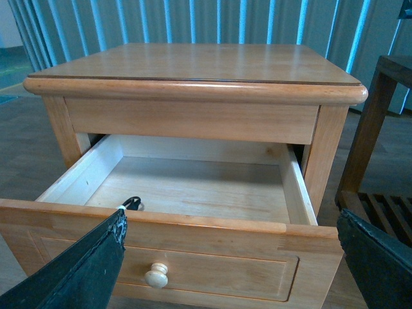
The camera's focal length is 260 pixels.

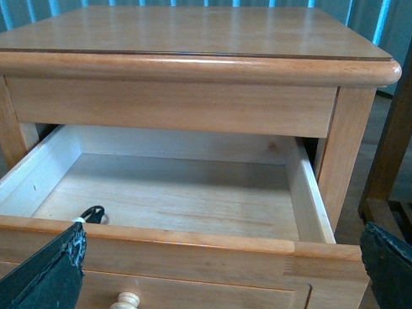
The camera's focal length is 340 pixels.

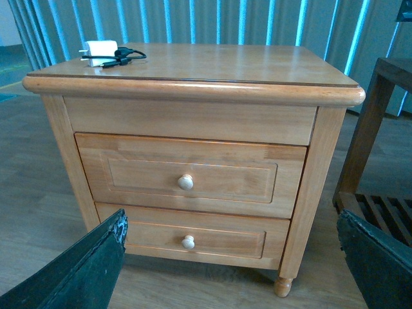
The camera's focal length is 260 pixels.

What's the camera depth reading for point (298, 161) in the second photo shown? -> 16.5 inches
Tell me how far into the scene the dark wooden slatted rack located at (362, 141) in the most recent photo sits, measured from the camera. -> 28.4 inches
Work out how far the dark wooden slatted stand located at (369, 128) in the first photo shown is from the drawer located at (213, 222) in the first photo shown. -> 25.5 inches
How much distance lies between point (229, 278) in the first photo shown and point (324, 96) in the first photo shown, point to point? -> 9.7 inches
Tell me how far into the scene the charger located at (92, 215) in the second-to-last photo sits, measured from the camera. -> 15.3 inches
